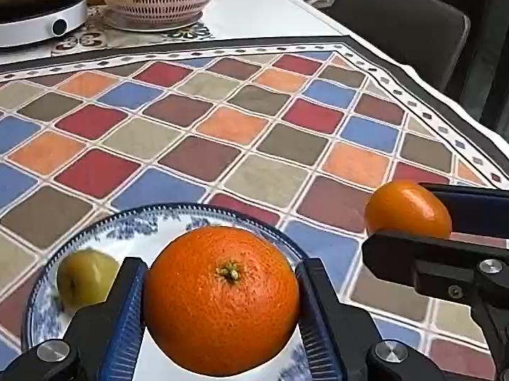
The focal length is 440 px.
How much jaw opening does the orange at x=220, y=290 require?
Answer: Around 37 millimetres, I'd say.
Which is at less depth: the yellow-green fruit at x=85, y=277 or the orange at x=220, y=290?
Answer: The orange is nearer.
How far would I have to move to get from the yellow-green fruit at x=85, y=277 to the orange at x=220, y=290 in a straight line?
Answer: It's about 203 millimetres.
